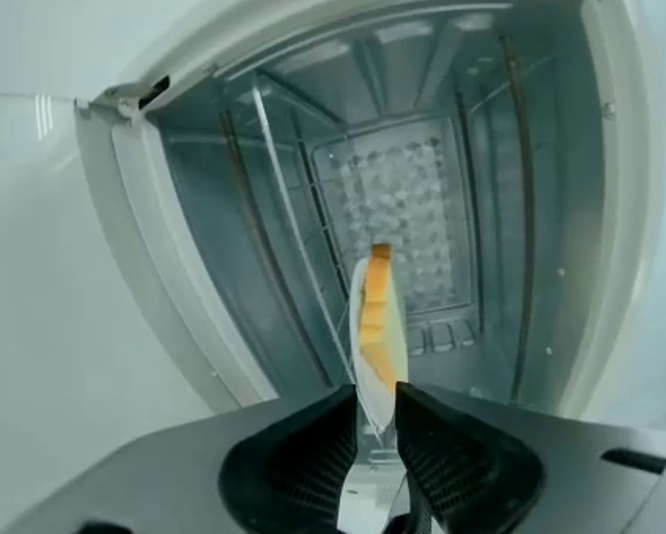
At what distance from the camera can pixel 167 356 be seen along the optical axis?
14.7 centimetres

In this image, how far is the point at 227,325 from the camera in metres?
0.16

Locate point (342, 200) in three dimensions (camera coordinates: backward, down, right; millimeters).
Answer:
(-331, -94, 12)

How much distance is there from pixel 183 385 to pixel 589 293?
268 mm

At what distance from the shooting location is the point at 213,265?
0.528ft

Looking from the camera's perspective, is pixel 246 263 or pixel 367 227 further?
pixel 367 227

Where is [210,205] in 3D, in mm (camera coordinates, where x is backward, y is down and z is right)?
(-161, -43, -88)

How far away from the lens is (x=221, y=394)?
0.17 metres

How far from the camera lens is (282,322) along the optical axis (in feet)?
0.72

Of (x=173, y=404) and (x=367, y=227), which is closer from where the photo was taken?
(x=173, y=404)

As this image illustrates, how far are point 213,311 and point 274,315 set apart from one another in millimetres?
63

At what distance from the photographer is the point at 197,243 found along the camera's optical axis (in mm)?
150

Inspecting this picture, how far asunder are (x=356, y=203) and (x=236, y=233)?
0.19 m

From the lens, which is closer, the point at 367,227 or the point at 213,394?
the point at 213,394

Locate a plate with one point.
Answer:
[369,404]

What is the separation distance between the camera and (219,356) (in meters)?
0.16

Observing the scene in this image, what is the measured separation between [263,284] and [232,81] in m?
0.15

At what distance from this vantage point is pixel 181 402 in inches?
5.68
